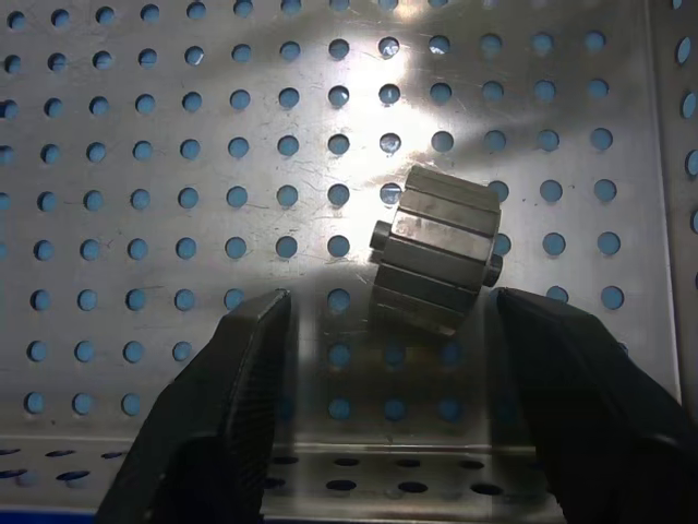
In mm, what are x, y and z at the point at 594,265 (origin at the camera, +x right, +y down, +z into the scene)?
(64, 1, 111)

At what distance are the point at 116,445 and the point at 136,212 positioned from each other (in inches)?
2.55

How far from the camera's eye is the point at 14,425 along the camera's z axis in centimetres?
12.1

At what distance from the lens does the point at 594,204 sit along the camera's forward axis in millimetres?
113

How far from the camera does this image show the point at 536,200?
0.11 meters

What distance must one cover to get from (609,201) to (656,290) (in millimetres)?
26

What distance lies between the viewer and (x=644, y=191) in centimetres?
11.3

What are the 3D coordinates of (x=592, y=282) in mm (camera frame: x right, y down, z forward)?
(63, 5, 110)

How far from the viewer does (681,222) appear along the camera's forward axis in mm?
108

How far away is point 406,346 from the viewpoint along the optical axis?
0.368 ft

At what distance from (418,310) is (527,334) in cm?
2.4

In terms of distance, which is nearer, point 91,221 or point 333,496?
point 333,496

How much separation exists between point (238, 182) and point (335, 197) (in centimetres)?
2.8

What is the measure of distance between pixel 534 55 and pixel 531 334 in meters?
0.08

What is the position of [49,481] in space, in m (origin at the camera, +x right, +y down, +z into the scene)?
(-0.066, 0.048, 0.093)

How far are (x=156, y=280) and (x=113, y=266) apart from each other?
0.01 metres

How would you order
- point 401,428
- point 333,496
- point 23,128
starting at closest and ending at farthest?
point 333,496 → point 401,428 → point 23,128

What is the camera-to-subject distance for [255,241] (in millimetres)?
119

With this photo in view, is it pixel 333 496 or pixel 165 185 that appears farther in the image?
pixel 165 185

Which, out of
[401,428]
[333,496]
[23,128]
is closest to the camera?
[333,496]

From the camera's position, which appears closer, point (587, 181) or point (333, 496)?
point (333, 496)

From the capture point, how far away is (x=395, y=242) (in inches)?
3.56

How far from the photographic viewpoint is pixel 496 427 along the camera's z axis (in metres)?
0.11
